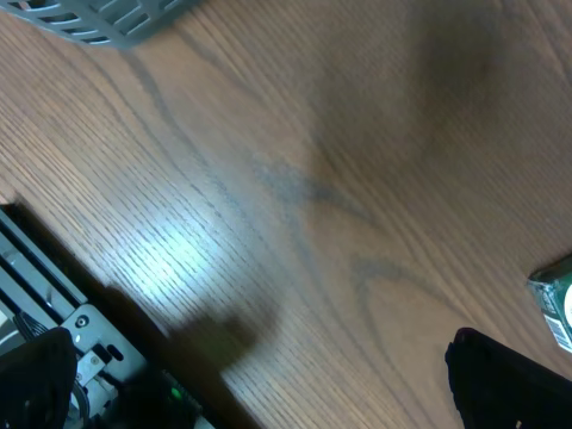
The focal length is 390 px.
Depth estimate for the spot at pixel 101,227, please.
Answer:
Around 31.5 centimeters.
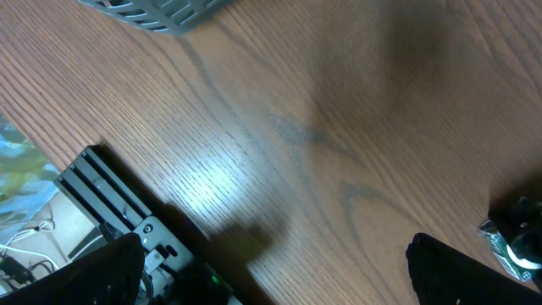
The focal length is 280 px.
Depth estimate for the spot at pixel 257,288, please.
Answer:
Around 33.1 centimeters.
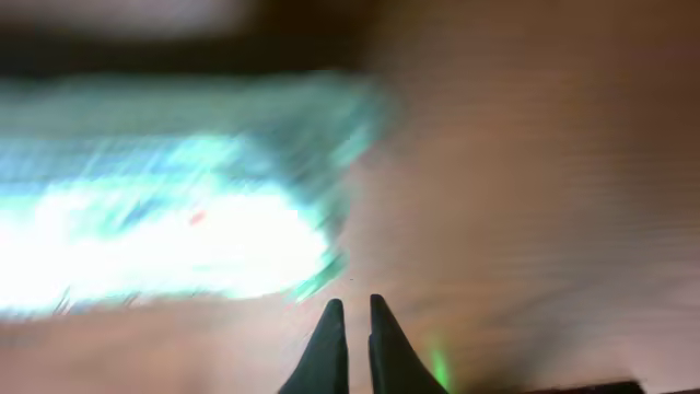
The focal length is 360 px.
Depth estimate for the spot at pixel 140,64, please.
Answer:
Around 8.6 centimeters.
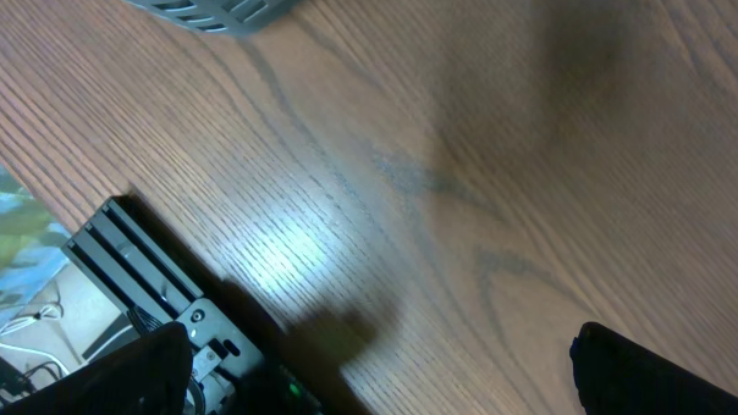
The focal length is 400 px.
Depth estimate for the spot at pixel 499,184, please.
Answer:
Around 31.0 centimeters.
